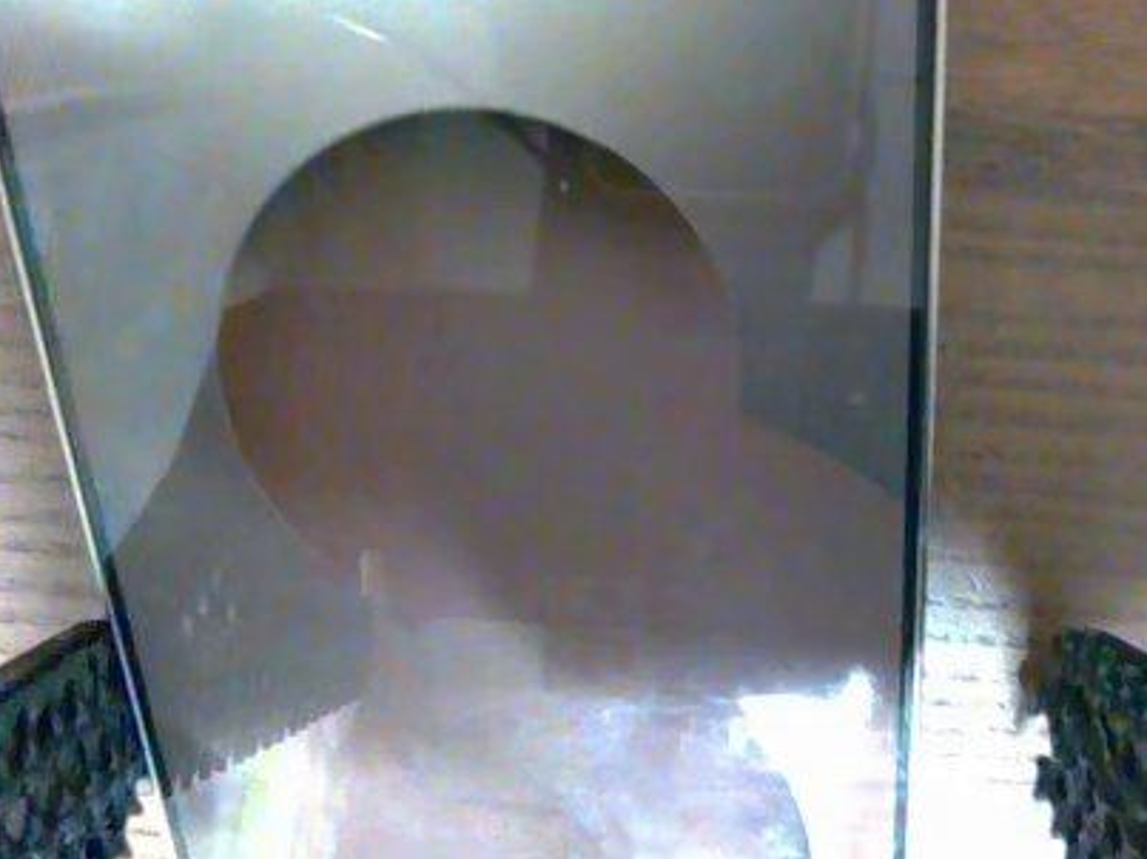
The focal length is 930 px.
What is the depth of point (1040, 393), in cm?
8.9
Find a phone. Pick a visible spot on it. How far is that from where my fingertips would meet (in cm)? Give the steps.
Where the fingertips would meet: at (605, 681), depth ≈ 9.5 cm
Phone: at (465, 109), depth ≈ 8.0 cm
Ahead = object depth − fingertip depth = 8.0 − 9.5 = -1.5 cm
Right of the fingertips ≈ -1.2 cm
Down from the fingertips ≈ -5.5 cm
Distance = √(ahead² + right² + down²) = √((-1.5)² + (-1.2)² + (-5.5)²) = 5.8 cm
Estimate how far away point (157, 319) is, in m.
0.09
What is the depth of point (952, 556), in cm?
9.4
